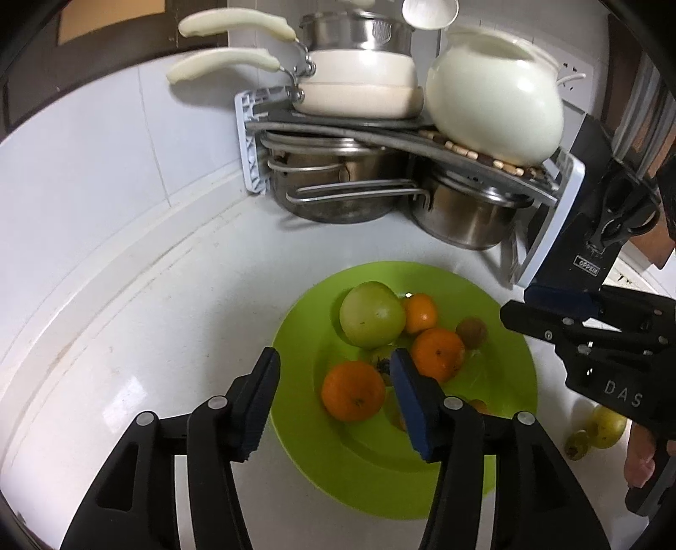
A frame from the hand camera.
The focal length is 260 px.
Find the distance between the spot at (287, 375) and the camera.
Roughly 176 mm.

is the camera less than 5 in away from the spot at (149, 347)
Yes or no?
no

